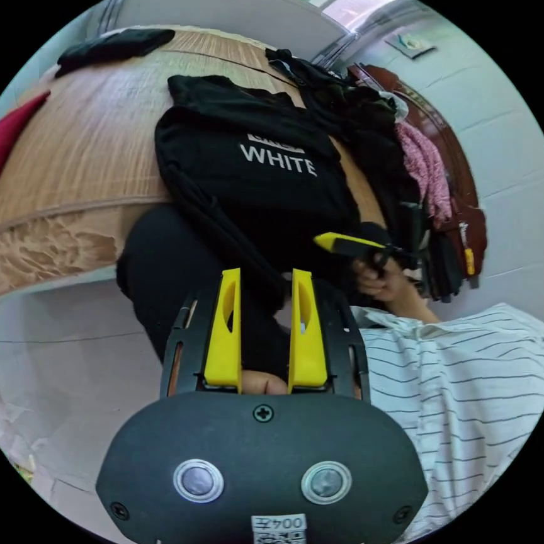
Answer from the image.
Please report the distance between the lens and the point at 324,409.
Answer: Around 4.6 centimeters.
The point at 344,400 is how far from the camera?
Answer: Somewhere near 4.8 centimeters.
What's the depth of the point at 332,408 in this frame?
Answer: Somewhere near 4.6 centimeters.
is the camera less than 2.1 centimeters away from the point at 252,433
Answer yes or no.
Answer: No.
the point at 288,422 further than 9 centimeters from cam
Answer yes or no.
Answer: No.
